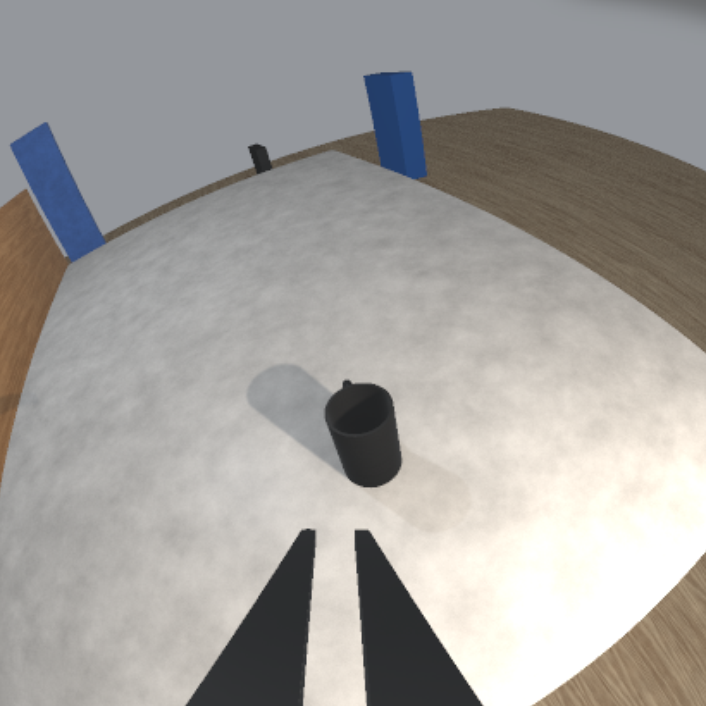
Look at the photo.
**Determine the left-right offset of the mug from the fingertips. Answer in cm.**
Close to 3.2 centimetres to the right.

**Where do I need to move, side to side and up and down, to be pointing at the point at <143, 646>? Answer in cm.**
The move is 20.6 centimetres to the left and 24.7 centimetres down.

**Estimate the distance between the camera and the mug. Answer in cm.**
Estimated at 38.2 centimetres.

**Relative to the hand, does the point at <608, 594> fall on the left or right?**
Easy: right.

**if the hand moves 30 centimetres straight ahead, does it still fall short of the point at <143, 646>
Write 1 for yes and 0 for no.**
0

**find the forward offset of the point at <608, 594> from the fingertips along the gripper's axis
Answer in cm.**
Looks like 11.3 centimetres.

